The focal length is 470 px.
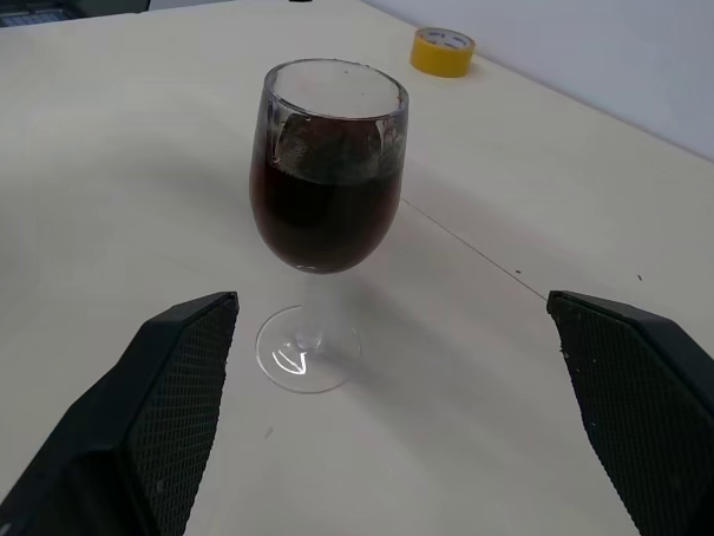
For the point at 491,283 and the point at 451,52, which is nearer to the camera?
the point at 491,283

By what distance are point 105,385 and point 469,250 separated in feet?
1.116

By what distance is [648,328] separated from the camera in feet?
0.247

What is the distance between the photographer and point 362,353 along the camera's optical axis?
289 mm

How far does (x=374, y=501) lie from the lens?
8.84 inches

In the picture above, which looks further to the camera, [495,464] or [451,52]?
[451,52]

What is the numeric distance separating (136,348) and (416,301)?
0.269 metres

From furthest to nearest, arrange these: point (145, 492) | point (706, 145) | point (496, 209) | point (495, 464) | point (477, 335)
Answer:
1. point (706, 145)
2. point (496, 209)
3. point (477, 335)
4. point (495, 464)
5. point (145, 492)

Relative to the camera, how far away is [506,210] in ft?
1.418

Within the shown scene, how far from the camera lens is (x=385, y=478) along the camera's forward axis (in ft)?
0.767

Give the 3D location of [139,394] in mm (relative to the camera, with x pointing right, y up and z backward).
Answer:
(-29, -17, -61)

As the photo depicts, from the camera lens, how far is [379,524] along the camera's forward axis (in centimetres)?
21.6

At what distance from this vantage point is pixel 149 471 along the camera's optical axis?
0.200 feet

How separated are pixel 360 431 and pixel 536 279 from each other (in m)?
0.196

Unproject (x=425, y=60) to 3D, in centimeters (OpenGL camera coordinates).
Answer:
(9.6, 29.2, -65.3)

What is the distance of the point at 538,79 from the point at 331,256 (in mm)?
641

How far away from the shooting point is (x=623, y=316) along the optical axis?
3.12 inches

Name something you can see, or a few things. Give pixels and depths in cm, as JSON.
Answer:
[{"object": "drink", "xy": [326, 215], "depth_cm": 19.6}]
